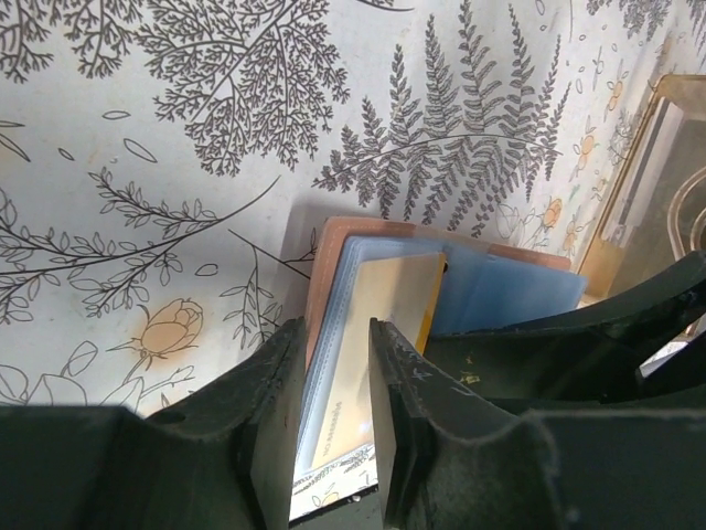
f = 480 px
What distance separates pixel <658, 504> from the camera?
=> about 3.0 cm
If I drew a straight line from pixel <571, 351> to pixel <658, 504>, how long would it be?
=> about 17.0 cm
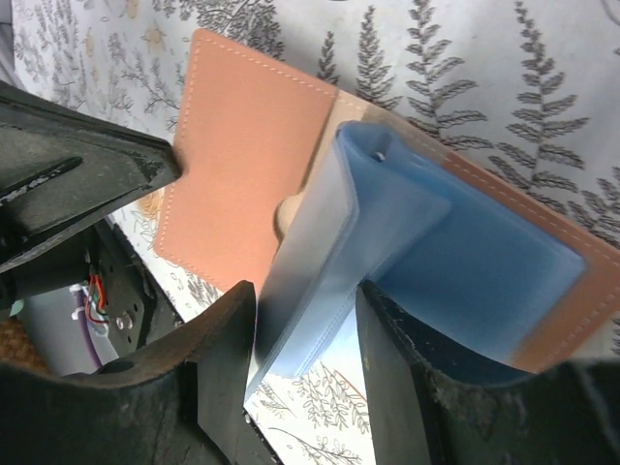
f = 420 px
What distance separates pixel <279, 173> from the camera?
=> about 16.1 cm
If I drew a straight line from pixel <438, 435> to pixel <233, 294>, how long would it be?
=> about 8.0 cm
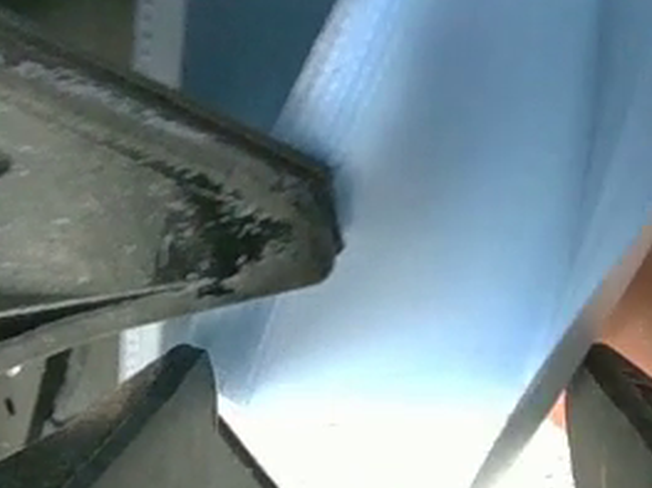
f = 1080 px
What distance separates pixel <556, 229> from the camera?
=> about 13.1 cm
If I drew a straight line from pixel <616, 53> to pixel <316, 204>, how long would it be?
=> about 3.9 cm
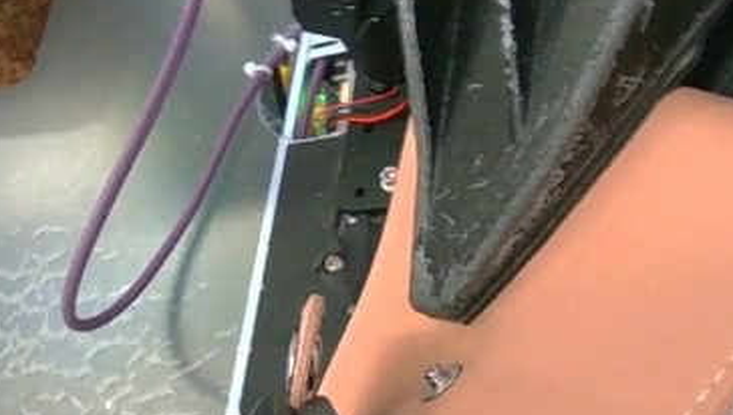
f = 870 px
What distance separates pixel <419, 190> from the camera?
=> about 16.7 cm
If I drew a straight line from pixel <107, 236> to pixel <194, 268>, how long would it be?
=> about 8.0 cm
